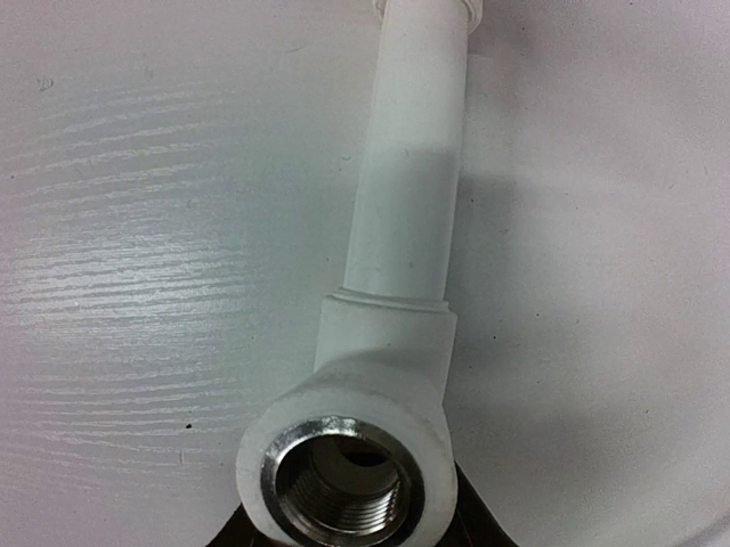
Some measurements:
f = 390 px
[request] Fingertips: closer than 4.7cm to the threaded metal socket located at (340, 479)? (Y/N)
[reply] Y.
